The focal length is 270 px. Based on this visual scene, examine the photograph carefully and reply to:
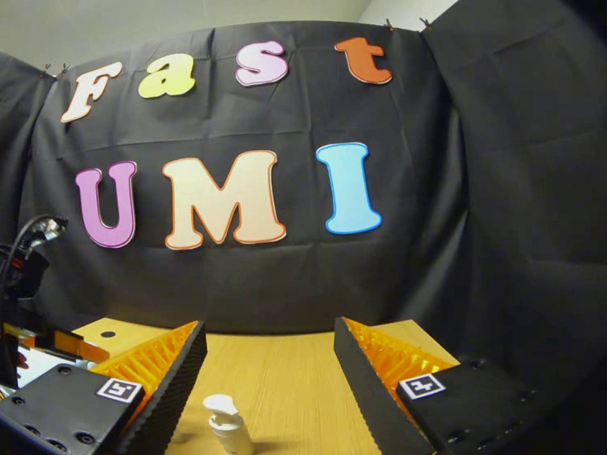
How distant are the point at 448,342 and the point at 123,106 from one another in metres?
1.740

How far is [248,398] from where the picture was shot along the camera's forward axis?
45.7 centimetres

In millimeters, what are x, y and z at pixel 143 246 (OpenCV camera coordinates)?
(-521, 81, 742)

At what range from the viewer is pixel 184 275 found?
2.502ft

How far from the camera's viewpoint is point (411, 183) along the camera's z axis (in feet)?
2.739

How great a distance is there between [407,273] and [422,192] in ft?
1.042

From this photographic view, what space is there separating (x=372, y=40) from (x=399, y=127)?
56.5 centimetres

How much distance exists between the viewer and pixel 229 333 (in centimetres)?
79.9

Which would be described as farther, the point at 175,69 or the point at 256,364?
the point at 175,69

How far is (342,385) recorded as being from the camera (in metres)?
0.501

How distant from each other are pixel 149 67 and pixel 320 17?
224.3 centimetres

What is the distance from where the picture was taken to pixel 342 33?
2.900 feet

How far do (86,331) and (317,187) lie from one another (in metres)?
1.029

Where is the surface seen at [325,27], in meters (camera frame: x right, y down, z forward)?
(0.143, -1.054, 0.882)

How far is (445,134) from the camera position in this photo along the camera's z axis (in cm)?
87.5

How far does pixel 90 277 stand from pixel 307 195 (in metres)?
0.881

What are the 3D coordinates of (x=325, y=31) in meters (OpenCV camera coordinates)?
(0.139, -1.013, 0.880)

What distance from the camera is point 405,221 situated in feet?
2.689

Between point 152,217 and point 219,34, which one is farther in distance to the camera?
point 219,34

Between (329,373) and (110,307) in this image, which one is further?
(110,307)

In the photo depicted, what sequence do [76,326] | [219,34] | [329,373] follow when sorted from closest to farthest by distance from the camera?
[329,373] → [76,326] → [219,34]

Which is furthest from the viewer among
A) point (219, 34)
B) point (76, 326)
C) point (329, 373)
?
point (219, 34)

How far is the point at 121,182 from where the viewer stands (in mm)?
719
